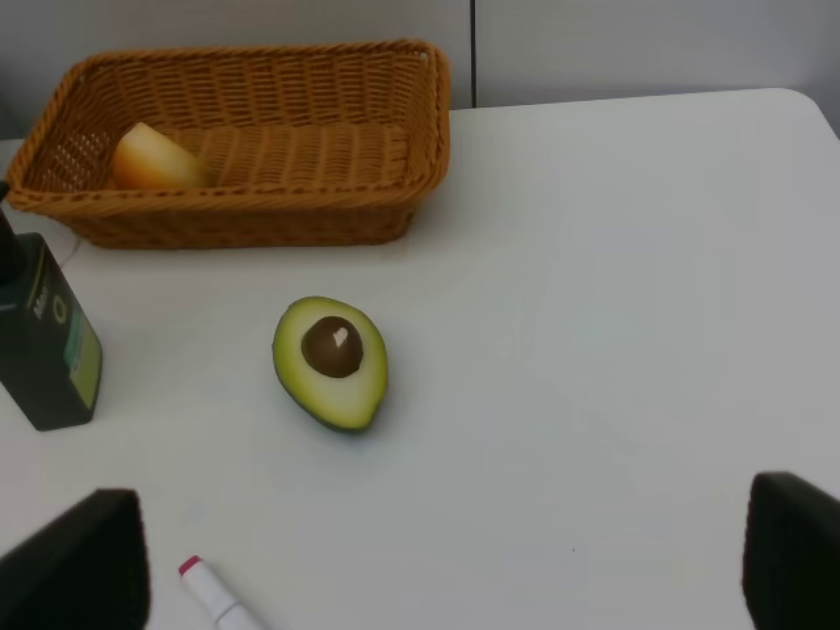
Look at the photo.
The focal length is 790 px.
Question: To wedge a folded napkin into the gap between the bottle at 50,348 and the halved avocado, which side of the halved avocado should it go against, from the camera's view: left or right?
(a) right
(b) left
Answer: b

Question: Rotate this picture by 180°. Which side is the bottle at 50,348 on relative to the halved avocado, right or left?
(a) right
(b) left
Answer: a

